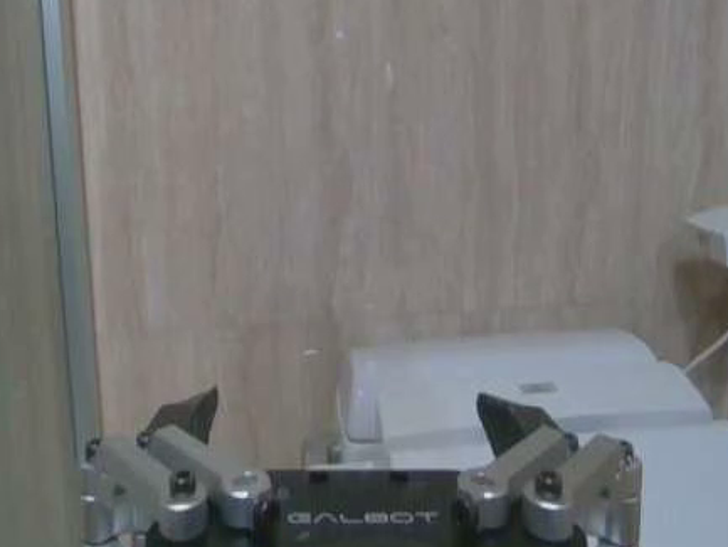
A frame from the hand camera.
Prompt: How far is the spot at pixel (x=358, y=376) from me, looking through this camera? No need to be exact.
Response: I'd estimate 71 cm.

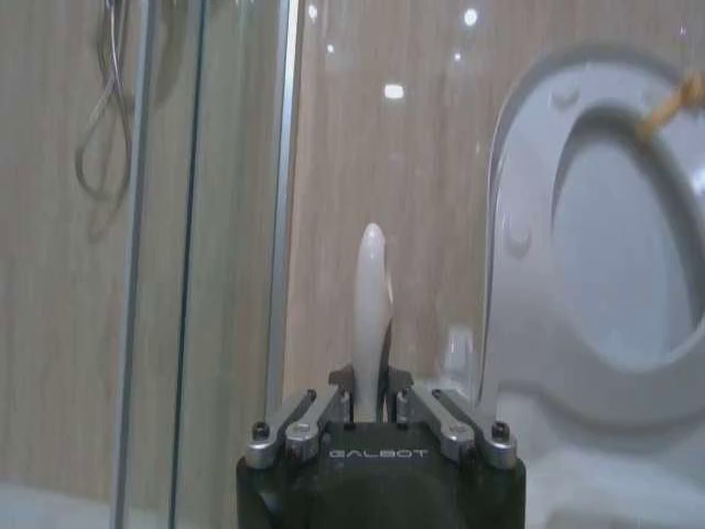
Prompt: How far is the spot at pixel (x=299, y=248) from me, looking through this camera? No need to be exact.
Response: I'd estimate 88 cm.

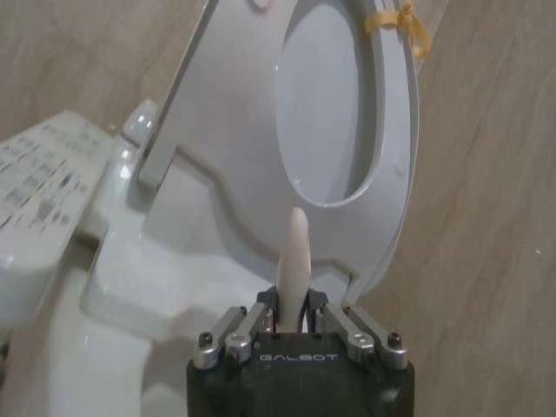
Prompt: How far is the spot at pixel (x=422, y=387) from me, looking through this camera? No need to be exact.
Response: I'd estimate 63 cm.

